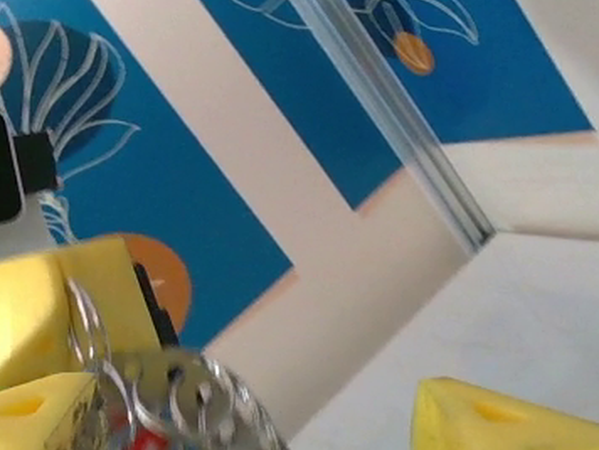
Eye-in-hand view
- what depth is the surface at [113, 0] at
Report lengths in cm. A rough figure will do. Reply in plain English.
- The range from the camera to the surface at [113, 0] is 74 centimeters.
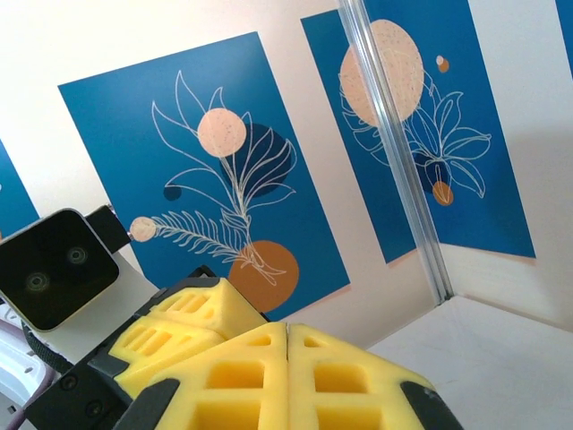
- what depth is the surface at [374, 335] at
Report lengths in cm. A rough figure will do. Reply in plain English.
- The range from the camera to the surface at [374, 335] is 87 centimeters.
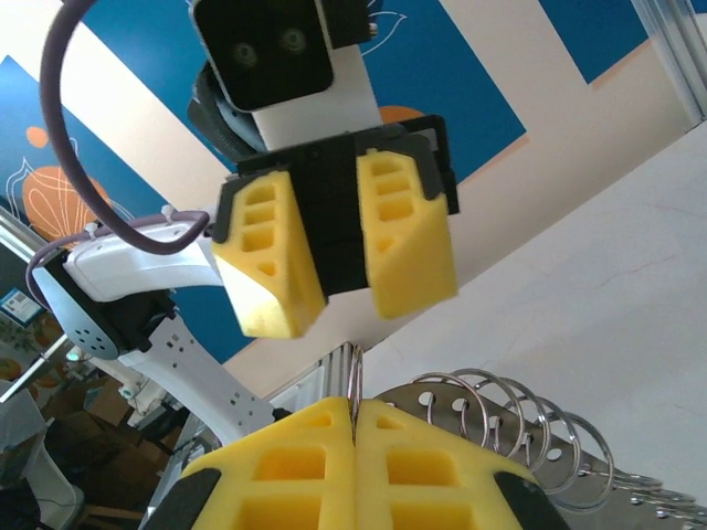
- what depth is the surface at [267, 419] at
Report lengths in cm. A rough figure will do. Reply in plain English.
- The range from the camera to the surface at [267, 419] is 56 centimeters.
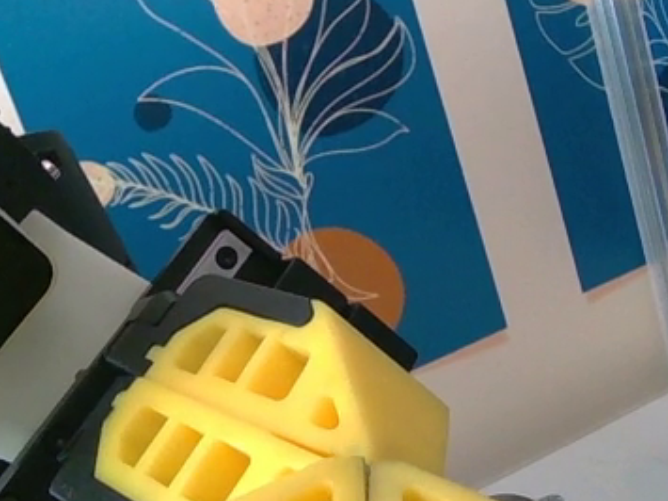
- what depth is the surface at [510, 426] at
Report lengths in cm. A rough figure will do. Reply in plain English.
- The range from the camera to the surface at [510, 426] is 88 centimeters.
